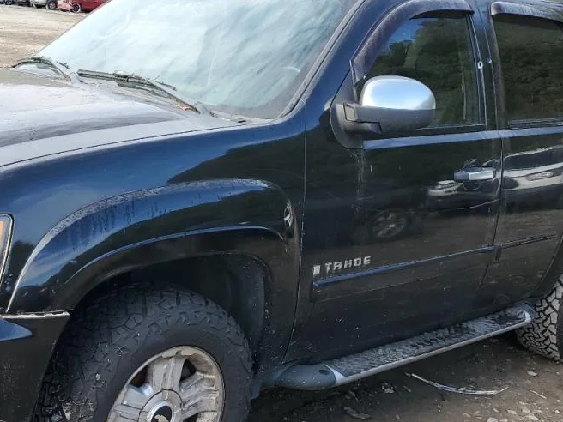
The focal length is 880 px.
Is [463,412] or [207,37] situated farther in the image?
[463,412]

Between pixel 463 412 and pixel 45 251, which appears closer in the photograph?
pixel 45 251

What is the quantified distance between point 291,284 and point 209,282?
30 centimetres

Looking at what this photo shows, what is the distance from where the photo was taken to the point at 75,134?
2.81 metres

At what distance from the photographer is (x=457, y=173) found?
152 inches

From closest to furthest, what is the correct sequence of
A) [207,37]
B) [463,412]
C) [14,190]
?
[14,190]
[207,37]
[463,412]

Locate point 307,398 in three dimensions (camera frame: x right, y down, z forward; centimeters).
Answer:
(13, 92, 429)

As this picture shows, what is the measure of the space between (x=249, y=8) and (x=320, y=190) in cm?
98

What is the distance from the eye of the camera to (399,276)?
3.73 metres

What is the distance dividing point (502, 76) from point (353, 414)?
1.72 m

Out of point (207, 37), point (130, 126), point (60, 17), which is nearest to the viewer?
point (130, 126)

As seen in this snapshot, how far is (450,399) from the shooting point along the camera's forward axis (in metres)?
4.57

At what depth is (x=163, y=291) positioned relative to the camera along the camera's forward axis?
9.61 feet

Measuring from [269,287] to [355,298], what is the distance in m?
0.51

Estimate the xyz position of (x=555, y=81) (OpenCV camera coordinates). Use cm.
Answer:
(135, -64, 456)

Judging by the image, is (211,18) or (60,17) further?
(60,17)

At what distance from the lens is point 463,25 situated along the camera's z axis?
13.2ft

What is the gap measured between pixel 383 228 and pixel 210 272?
772 mm

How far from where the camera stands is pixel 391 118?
3305mm

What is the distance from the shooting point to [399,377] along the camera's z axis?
4736mm

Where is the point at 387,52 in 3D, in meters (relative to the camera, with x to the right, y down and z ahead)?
(0.42, -0.63, 3.61)

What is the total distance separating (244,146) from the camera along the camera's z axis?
119 inches

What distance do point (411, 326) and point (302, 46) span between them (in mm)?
1366
